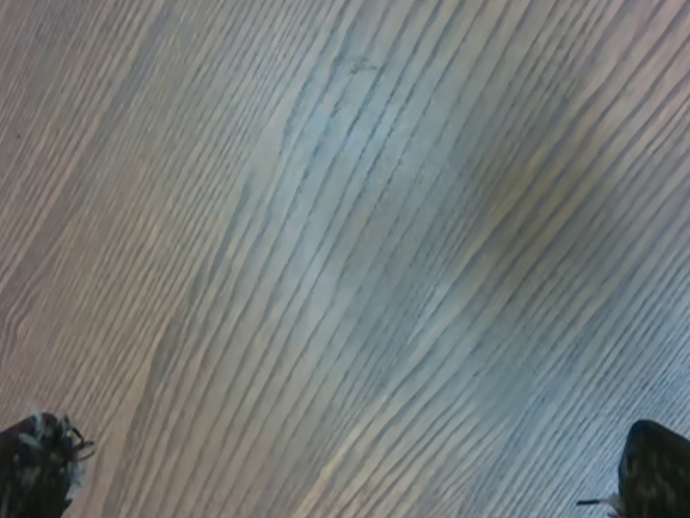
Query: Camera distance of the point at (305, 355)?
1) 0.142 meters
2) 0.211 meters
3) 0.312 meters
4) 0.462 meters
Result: 3
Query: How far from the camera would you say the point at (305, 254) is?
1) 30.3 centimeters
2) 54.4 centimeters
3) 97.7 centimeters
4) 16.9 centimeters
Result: 1
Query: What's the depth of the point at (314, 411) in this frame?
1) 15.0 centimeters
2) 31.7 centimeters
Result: 2
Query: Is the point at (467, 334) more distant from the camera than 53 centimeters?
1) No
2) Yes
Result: 1
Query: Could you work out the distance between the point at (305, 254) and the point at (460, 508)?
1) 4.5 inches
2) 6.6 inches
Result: 2
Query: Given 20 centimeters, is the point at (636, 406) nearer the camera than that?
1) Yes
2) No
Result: 2
